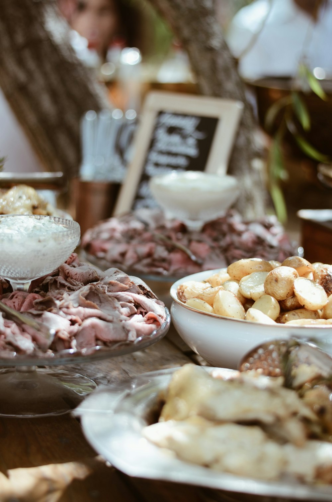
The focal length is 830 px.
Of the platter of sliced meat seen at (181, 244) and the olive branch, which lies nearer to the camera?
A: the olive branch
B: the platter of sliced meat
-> B
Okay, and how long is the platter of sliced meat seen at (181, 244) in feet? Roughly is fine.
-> 1 ft
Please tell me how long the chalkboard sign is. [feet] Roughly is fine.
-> 1 ft
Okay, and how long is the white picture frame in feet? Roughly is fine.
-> 1 ft
